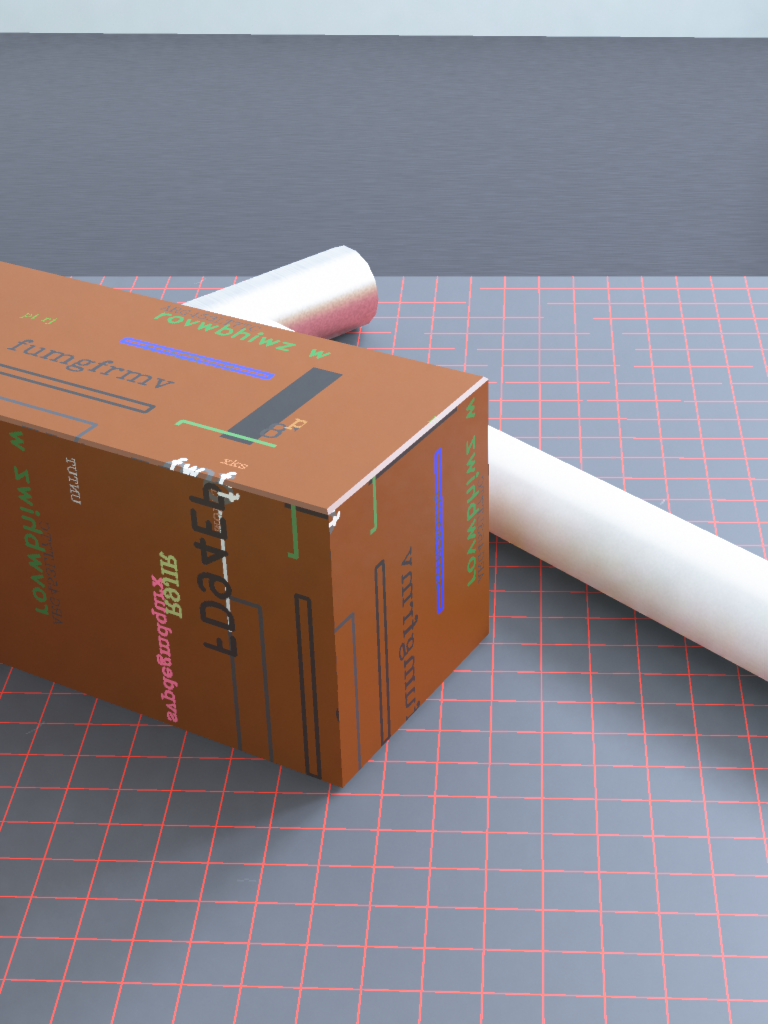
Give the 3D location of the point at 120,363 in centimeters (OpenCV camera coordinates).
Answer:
(-6.1, -3.4, 43.5)

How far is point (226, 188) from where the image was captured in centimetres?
279.3

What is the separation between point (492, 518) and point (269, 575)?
0.352ft

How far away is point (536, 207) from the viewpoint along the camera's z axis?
2.693 meters

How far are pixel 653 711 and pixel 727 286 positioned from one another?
0.240 metres

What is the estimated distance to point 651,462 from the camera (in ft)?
1.746

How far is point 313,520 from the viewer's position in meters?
0.379

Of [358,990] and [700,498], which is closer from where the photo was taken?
[358,990]

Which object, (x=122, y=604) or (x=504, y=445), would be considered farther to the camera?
(x=504, y=445)

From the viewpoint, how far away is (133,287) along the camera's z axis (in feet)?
2.122

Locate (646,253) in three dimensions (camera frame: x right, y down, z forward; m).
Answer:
(0.354, -0.349, 2.540)

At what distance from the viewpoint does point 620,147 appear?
9.486ft

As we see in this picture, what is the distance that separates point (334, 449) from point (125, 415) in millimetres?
50

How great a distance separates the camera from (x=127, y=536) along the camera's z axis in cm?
41.1

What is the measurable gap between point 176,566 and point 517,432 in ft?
0.556

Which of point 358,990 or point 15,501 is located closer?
point 358,990

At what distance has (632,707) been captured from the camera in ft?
1.426

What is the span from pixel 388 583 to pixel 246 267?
85.40 inches

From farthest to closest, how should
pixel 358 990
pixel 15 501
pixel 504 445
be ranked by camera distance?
pixel 504 445, pixel 15 501, pixel 358 990

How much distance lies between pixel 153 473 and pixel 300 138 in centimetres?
263.8

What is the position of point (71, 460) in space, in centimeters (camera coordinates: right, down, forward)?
(-6.8, -1.1, 40.9)

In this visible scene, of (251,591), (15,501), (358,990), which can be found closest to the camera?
(358,990)

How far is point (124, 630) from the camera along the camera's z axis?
42.6 centimetres
